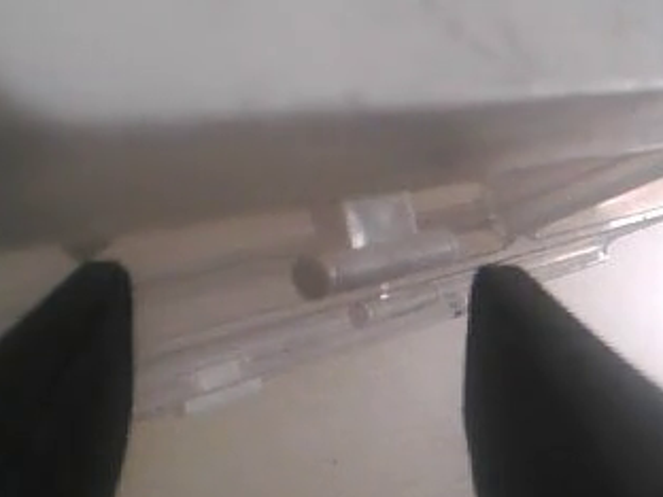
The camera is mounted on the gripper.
- the spot at pixel (81, 292) depth: 10.6 centimeters
- closest between the spot at pixel (88, 466) and the spot at pixel (166, 196): the spot at pixel (166, 196)
- viewer distance to the spot at pixel (421, 92): 6.5 centimeters
- the spot at pixel (498, 294) camera distance: 11.2 centimeters
- Distance (the spot at pixel (3, 459), the spot at pixel (81, 292)): 3.1 centimeters
- deeper object, the spot at pixel (3, 459) vs the spot at pixel (534, 485): the spot at pixel (534, 485)
